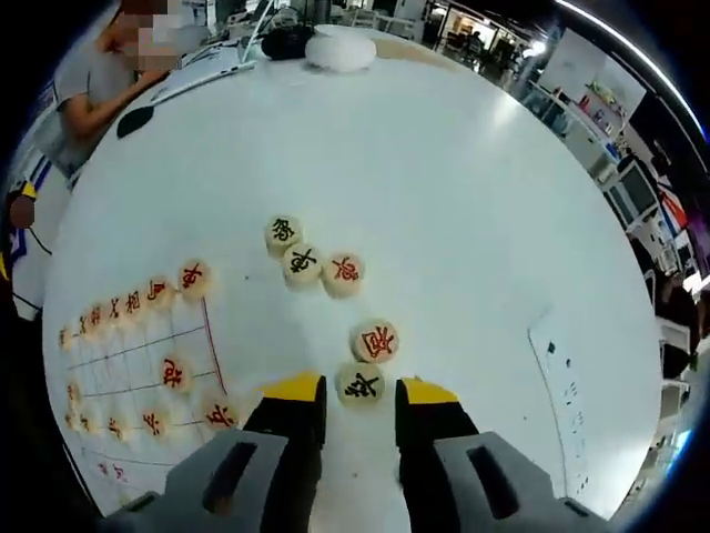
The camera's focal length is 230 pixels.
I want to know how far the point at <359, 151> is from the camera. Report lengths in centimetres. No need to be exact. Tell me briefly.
The depth of the point at <359, 151> is 21 centimetres.
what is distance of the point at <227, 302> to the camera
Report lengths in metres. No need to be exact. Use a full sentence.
From the viewpoint of this photo, the point at <227, 302> is 0.14 metres away.
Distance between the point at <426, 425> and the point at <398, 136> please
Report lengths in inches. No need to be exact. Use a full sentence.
The segment joining the point at <426, 425> and the point at <398, 136> has a length of 11 inches.
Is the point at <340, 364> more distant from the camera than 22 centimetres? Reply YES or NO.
NO.
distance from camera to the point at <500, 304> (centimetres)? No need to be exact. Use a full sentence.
From the lens, the point at <500, 304> is about 16 centimetres away.
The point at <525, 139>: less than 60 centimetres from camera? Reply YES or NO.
YES.
